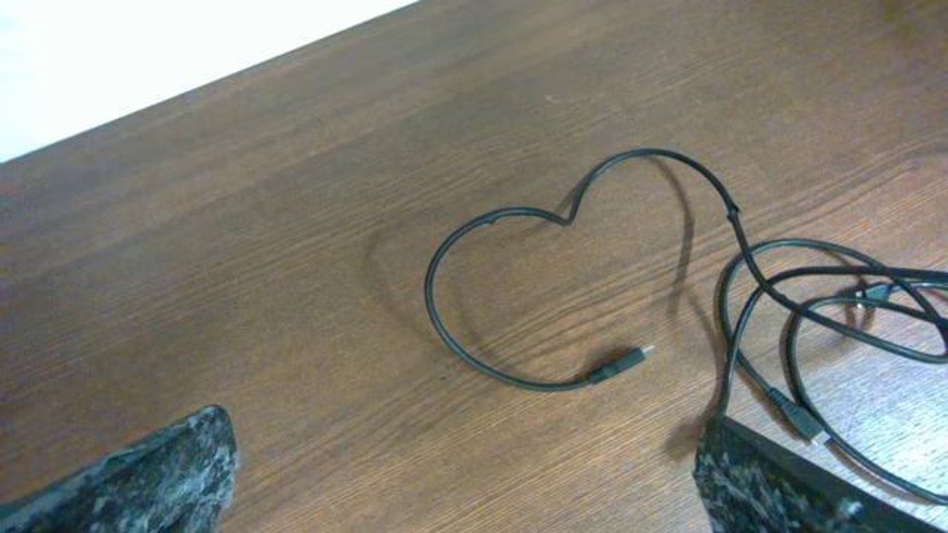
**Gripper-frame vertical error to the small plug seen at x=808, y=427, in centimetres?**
Down by 17 centimetres.

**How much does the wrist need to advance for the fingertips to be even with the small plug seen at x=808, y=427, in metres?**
0.18 metres.

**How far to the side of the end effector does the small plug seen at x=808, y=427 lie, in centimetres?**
Right by 23 centimetres.

